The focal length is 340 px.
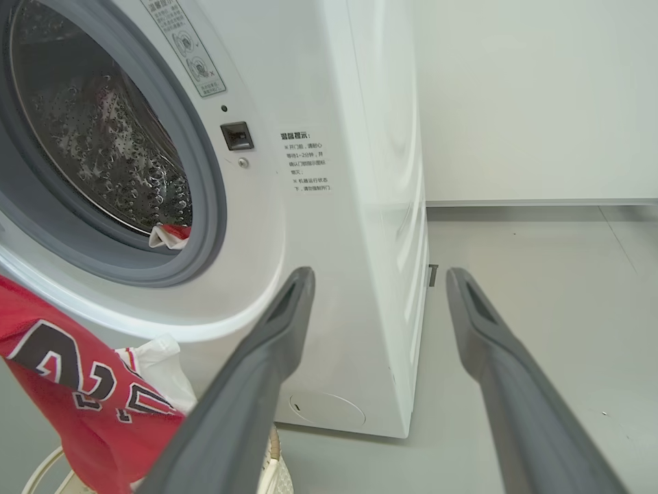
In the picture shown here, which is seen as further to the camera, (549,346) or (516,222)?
(516,222)

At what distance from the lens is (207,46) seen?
258 mm

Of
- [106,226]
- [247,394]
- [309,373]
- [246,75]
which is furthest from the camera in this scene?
[106,226]

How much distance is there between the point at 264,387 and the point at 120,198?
0.725m

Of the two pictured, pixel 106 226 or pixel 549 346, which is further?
pixel 549 346

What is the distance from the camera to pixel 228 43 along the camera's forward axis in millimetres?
238

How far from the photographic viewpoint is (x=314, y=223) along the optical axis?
0.297 m

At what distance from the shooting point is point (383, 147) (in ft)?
1.147

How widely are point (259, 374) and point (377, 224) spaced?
25.7 cm

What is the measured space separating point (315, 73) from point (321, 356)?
1.009 feet

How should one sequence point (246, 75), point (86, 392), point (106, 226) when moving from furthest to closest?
point (106, 226) > point (86, 392) > point (246, 75)

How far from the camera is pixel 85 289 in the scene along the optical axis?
493mm

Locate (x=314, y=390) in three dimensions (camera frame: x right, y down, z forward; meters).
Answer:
(-0.023, 0.202, 0.464)

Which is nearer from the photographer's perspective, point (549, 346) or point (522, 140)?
point (549, 346)

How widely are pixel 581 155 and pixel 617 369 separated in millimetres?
518

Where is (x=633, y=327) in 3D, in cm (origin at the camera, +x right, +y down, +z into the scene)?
(59.5, 15.6, 58.1)

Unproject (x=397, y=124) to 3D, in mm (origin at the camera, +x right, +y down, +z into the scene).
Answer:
(81, -150, 415)

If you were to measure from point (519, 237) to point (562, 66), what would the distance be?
0.412m

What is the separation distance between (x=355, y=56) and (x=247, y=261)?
22.5 centimetres

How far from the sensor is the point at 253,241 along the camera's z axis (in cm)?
35.6

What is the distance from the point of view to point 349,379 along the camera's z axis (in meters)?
0.429

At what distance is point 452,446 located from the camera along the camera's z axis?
49.3cm

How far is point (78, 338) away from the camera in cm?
28.3
